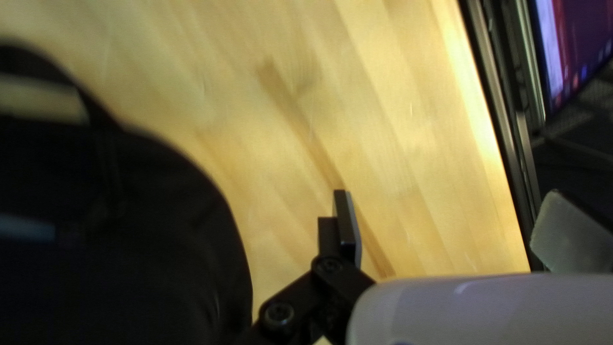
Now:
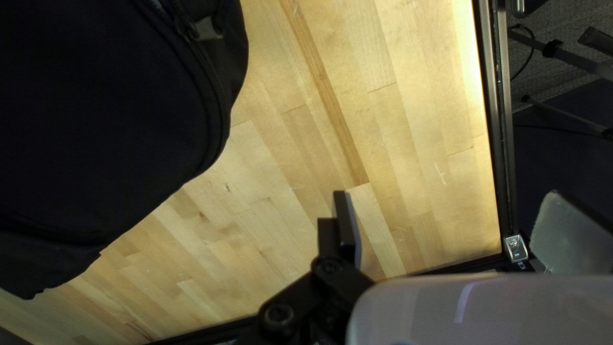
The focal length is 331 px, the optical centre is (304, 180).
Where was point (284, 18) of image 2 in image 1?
[299, 140]
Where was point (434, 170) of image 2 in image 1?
[465, 262]
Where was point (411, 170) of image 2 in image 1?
[440, 264]
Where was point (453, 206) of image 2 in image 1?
hidden
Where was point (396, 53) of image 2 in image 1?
[415, 161]
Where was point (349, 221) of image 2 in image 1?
on the gripper
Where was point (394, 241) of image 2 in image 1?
hidden
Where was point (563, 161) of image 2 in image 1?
[586, 198]
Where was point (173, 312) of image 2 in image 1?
out of view
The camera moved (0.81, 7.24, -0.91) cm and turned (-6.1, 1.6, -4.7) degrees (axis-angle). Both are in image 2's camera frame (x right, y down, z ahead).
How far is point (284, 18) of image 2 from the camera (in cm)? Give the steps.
In image 1: (299, 140)
Lens distortion: small
Without the rotation = (299, 140) rotated by (6.1, -1.6, 4.7) degrees = (294, 103)
Parallax in y = 103 - 18 = 85 px
Pixels from centre = 103 - 180 = -77 px
Depth = (focal length * move down - pixels from centre * move ahead) / parallax = (331 * 7.24 - (-77) * (-0.91)) / 85 = (2396.44 - 70.07) / 85 = 2326.37 / 85 = 27.4 cm
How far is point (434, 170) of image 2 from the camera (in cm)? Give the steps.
In image 1: (465, 262)
Lens distortion: small
Without the rotation = (465, 262) rotated by (6.1, -1.6, 4.7) degrees = (445, 237)
Parallax in y = 237 - 170 = 67 px
Pixels from centre = 237 - 180 = 57 px
Depth = (focal length * move down - pixels from centre * move ahead) / parallax = (331 * 7.24 - 57 * (-0.91)) / 67 = (2396.44 - (-51.87)) / 67 = 2448.31 / 67 = 36.5 cm
